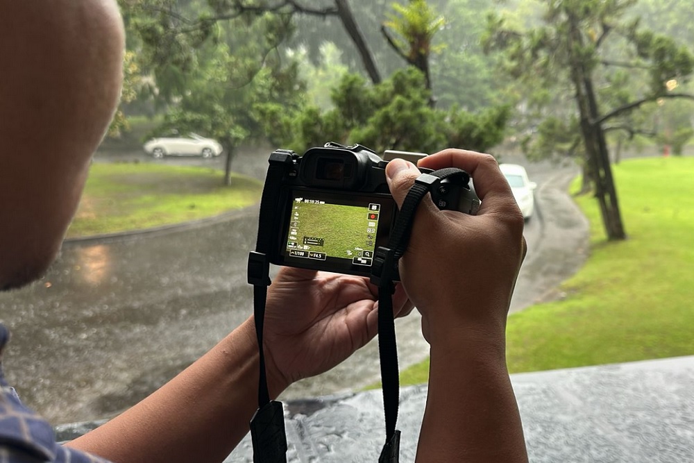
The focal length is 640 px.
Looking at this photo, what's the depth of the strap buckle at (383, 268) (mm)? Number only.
366
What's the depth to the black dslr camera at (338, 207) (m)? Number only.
0.413
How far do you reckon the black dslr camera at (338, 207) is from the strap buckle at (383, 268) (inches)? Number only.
2.5
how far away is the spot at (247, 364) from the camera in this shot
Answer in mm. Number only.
436
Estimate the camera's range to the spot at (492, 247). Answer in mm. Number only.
353
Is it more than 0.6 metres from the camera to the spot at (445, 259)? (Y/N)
N.
